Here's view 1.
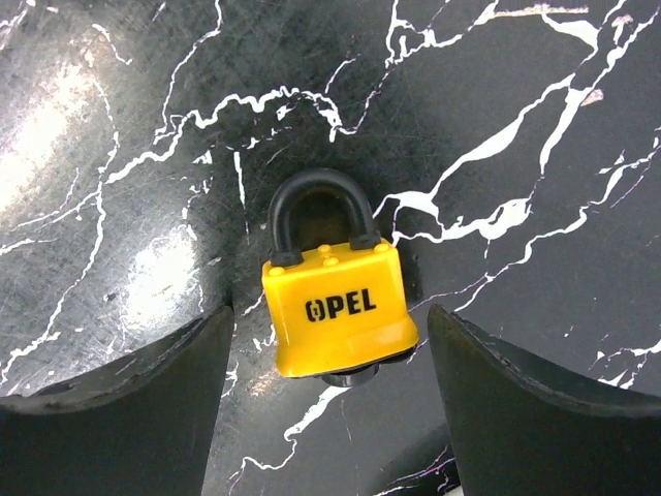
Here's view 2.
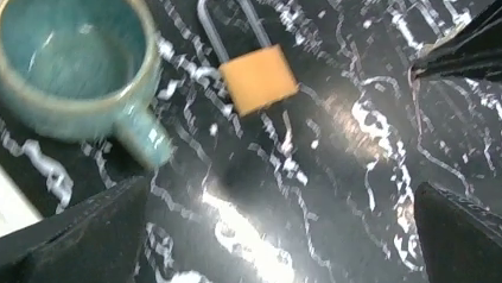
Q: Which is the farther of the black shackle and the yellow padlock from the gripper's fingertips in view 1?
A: The black shackle
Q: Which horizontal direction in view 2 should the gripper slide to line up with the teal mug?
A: Left
